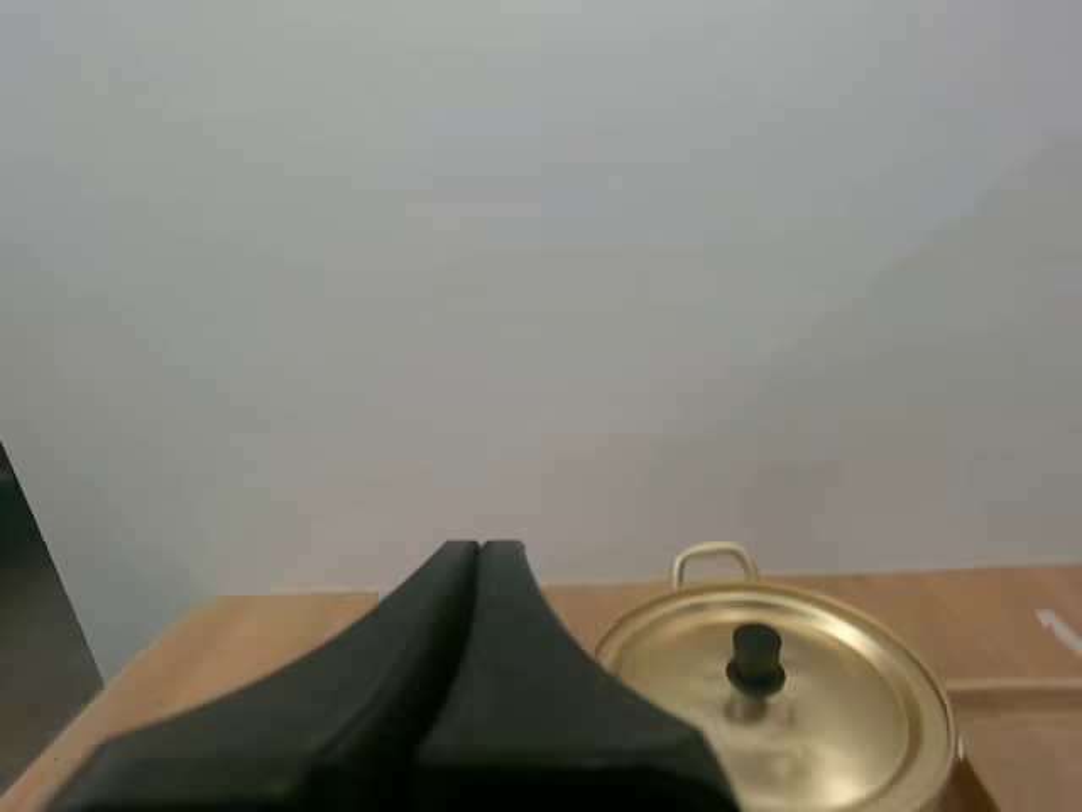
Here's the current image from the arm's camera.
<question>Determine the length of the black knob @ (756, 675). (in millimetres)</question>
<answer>34 mm.</answer>
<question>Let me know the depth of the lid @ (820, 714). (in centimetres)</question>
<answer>30.3 cm.</answer>
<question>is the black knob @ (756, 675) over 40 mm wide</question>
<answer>No.</answer>
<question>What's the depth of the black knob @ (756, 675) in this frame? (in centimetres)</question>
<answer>31.4 cm.</answer>
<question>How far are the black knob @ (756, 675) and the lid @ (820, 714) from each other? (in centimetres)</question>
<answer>3.2 cm.</answer>
